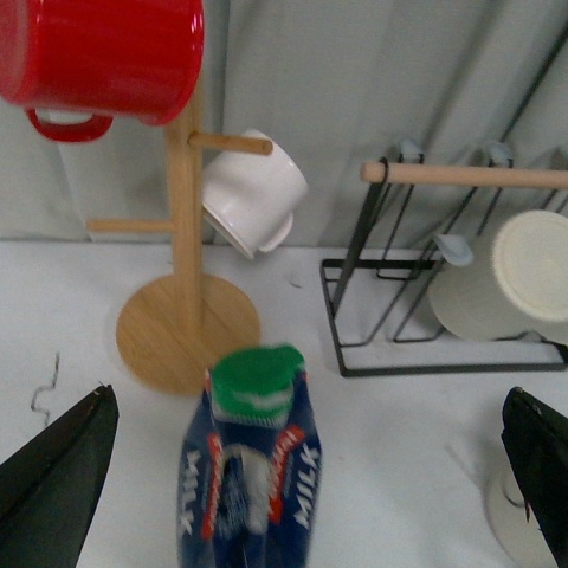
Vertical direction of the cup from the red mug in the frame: down
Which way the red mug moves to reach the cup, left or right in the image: right.
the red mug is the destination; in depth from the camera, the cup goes closer
